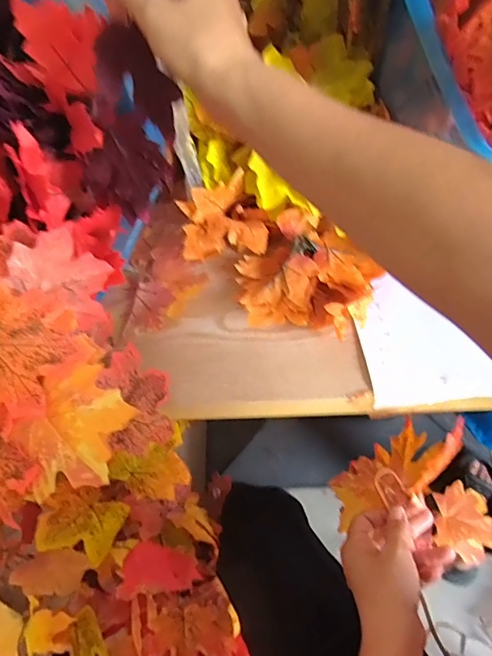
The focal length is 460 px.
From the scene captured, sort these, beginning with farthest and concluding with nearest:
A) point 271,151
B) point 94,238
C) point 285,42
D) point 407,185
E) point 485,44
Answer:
point 285,42, point 94,238, point 485,44, point 271,151, point 407,185

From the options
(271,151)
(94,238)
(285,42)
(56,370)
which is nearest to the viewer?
(271,151)

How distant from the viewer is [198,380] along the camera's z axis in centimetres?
45.4

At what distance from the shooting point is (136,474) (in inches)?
17.21

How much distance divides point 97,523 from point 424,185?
1.142ft

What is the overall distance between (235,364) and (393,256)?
0.236 meters

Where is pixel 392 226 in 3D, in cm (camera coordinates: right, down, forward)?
(7.8, -5.4, 24.5)

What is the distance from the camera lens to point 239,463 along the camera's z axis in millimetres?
1144

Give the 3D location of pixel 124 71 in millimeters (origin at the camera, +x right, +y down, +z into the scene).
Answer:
(-92, -195, 347)

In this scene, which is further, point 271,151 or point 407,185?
point 271,151

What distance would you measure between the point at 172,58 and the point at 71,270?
0.584ft

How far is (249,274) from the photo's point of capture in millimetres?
496

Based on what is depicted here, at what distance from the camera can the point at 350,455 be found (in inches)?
42.15

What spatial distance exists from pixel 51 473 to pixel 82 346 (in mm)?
101

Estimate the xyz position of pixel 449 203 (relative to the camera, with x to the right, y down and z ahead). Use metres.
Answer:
(0.103, -0.063, 0.231)

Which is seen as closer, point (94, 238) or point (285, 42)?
point (94, 238)

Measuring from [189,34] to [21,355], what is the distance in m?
0.236

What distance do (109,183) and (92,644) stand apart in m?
0.524

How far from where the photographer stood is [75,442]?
0.311 m

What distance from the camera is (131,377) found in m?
0.390

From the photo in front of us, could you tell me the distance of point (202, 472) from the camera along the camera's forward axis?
1.122 metres

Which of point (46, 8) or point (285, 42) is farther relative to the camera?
point (285, 42)

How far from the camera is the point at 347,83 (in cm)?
49.2
